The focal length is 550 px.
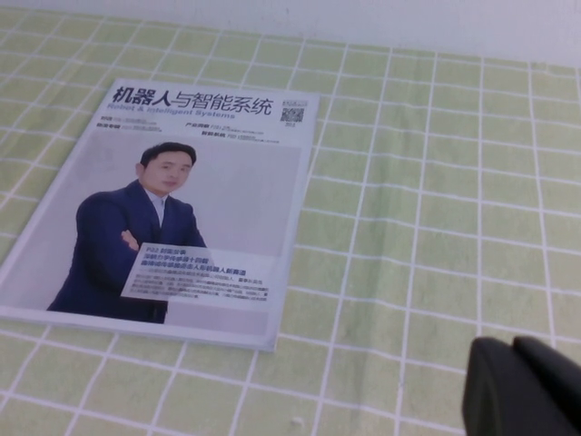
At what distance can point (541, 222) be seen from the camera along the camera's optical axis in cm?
44.2

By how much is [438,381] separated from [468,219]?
0.483 ft

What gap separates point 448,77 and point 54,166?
1.286ft

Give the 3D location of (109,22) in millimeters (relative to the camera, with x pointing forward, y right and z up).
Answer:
(646, -209, 242)

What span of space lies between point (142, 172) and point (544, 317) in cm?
33.8

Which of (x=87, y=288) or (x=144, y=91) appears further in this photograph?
(x=144, y=91)

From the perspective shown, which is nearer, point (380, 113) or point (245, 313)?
point (245, 313)

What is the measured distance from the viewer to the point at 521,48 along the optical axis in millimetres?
582

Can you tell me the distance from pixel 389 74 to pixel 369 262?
0.824ft

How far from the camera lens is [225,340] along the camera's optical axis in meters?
0.374

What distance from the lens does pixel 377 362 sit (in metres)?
0.361

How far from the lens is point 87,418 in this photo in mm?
341

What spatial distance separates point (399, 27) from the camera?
1.949 ft

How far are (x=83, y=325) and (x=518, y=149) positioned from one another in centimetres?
39.2

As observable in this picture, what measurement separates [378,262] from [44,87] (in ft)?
1.271

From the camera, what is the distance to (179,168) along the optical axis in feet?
1.589

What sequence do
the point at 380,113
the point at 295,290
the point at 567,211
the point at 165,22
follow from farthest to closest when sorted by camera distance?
the point at 165,22 > the point at 380,113 > the point at 567,211 > the point at 295,290

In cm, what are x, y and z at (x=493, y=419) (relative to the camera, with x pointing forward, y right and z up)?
(9.8, 3.6, -3.3)

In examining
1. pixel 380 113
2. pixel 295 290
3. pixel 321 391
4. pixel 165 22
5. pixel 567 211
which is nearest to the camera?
pixel 321 391

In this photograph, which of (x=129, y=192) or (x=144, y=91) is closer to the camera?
(x=129, y=192)

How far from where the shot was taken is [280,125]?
52.2 centimetres

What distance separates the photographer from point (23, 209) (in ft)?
1.490

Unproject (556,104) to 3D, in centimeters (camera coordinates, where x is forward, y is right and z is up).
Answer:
(54.2, 26.1, 12.3)
